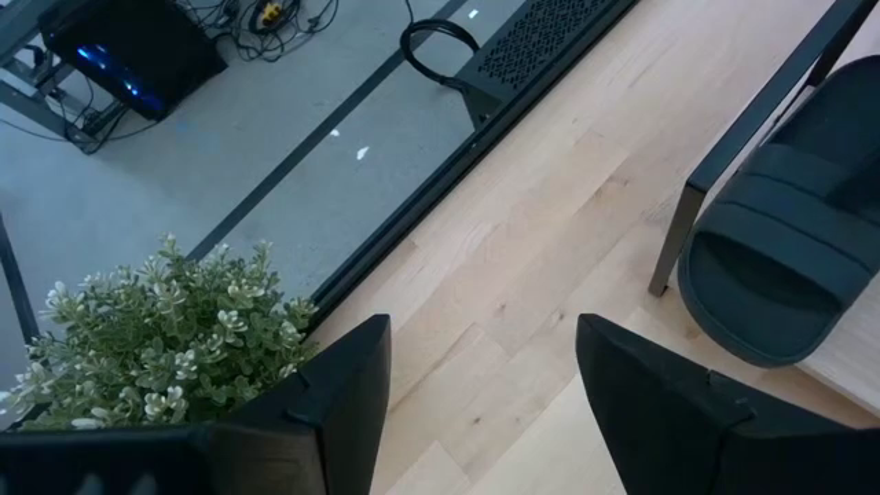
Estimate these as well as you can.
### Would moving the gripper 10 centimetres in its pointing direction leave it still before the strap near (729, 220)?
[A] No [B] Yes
[B] Yes

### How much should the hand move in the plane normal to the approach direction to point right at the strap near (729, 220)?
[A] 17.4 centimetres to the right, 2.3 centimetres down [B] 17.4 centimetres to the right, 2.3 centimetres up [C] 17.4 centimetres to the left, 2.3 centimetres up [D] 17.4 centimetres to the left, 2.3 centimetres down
[A] 17.4 centimetres to the right, 2.3 centimetres down

